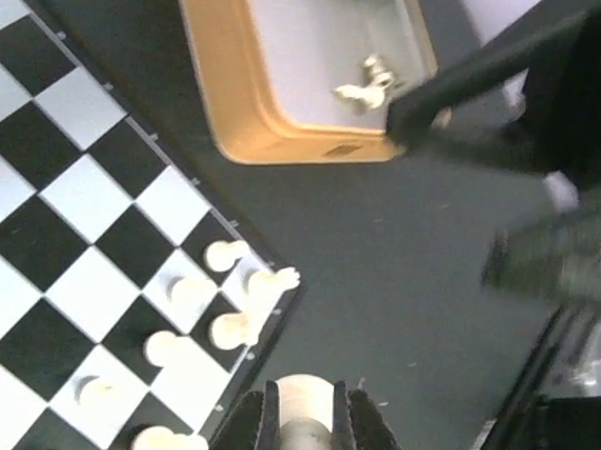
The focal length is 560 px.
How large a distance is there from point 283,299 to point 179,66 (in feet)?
0.497

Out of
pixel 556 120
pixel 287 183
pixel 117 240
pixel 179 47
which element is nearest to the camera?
pixel 556 120

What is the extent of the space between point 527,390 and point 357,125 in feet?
0.933

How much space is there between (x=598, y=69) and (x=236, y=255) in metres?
0.192

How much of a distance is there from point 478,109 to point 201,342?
45.5cm

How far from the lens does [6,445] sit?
0.211m

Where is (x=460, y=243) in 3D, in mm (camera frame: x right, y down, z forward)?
(142, 17, 496)

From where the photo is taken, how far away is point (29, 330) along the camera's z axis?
0.226m

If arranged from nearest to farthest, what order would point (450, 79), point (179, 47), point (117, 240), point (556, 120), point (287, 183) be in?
point (450, 79) → point (556, 120) → point (117, 240) → point (179, 47) → point (287, 183)

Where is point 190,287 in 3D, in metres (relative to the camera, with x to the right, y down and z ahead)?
(-0.054, 0.031, 0.277)

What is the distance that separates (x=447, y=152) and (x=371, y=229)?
24.3 centimetres

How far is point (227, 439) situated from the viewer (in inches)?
2.82

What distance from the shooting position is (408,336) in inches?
16.31

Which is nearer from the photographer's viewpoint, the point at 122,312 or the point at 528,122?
the point at 528,122

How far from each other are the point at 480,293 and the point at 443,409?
0.399 ft

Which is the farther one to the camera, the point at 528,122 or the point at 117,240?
the point at 117,240

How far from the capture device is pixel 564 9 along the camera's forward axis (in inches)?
6.36

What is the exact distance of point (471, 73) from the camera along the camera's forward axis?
0.159 m

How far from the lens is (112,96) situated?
28.1 cm

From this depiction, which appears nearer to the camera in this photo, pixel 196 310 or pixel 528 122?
pixel 528 122

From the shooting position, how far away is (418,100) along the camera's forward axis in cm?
16.0

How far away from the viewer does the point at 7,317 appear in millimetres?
222

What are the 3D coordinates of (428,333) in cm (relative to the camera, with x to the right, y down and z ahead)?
(9.9, 8.4, 43.2)
